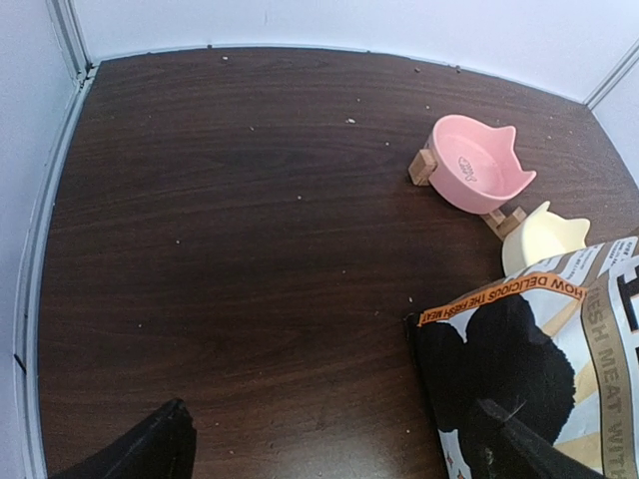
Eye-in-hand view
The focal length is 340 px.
What's the spacing between the jaw tips and the bag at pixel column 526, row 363? Use m. Leave out the unit.

0.128

Which side of the fingers is the pink bowl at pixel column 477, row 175 on, and how far over? Use m. Leave out the unit. Count right as positive.

0.181

The pink bowl: still ahead of the fingertips after they advance 0.5 m in the direction they face? Yes or no?

No.

